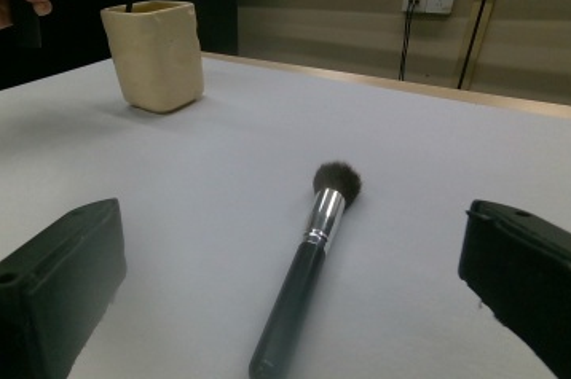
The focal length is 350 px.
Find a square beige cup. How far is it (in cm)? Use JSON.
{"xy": [153, 40], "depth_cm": 35.4}
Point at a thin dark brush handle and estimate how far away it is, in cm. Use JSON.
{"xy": [275, 349], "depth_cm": 15.2}
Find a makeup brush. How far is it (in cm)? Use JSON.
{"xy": [335, 177], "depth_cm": 23.9}
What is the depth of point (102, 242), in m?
0.077
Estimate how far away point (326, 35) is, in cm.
151.7
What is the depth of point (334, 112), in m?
0.385
